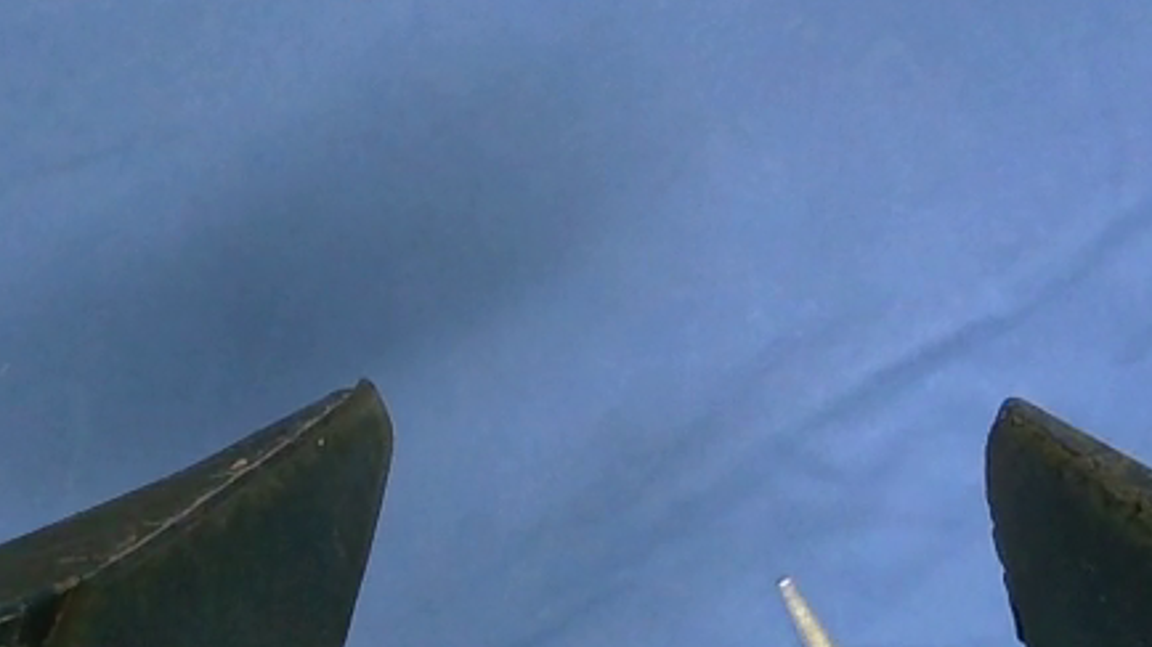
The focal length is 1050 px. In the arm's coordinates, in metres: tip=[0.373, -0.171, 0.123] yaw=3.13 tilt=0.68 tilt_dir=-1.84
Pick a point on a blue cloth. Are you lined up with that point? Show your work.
Blue cloth: pixel (725, 64)
Going straight down, the gripper lands at: (599, 274)
Error right in the picture ≈ 0.030 m
Error up in the picture ≈ 0.049 m
Picture right, in the arm's axes = (cos(yaw), sin(yaw)) = (cos(3.13), sin(3.13)) = (-1.000, 0.012)
Picture up, in the arm's axes = (-sin(yaw), cos(yaw)) = (-0.012, -1.000)
Move = error right * picture right + error up * picture up = 0.030 * (-1.000, 0.012) + 0.049 * (-0.012, -1.000) = (-0.031, -0.049) m
Goal = tip + move = (0.373, -0.171) + (-0.031, -0.049) = (0.342, -0.220) m
Length of the move = sqrt((-0.031)^2 + (-0.049)^2) = 0.058 m
Lined up (within 0.02 m)? 0.058 >= 0.02, so no
